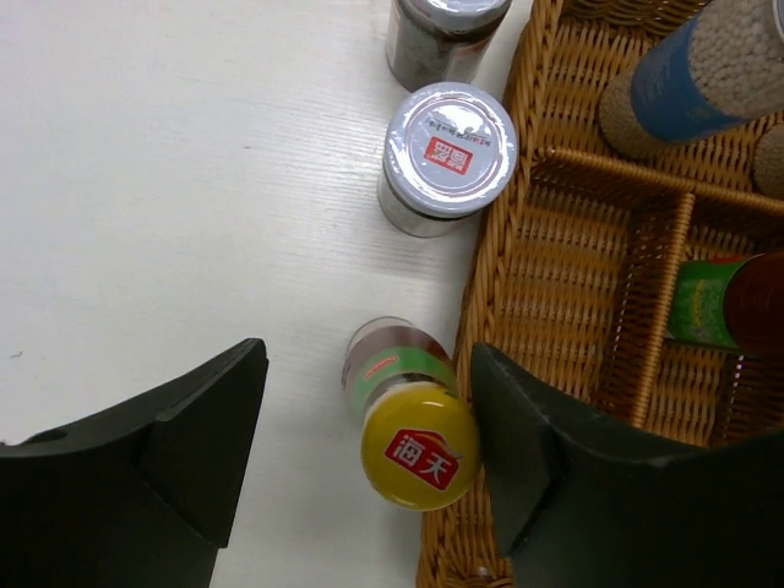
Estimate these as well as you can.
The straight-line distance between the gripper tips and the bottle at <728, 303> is 19.2 centimetres.
